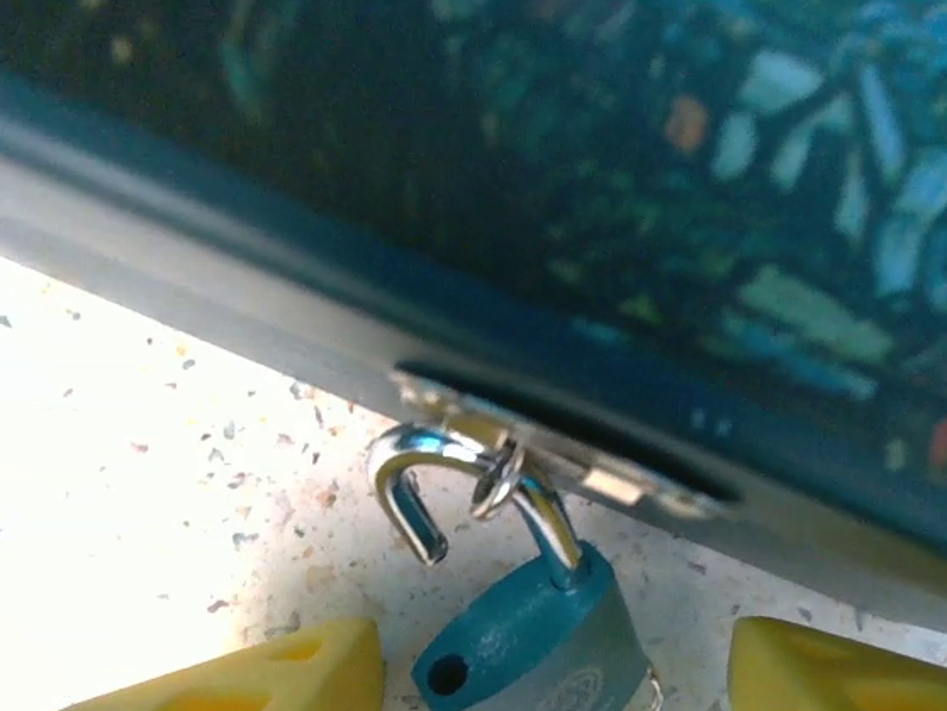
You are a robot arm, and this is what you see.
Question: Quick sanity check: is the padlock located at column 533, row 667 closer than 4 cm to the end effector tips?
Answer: yep

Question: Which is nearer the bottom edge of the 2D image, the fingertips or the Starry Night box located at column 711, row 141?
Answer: the fingertips

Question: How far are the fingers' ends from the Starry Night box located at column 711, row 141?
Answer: 77 mm

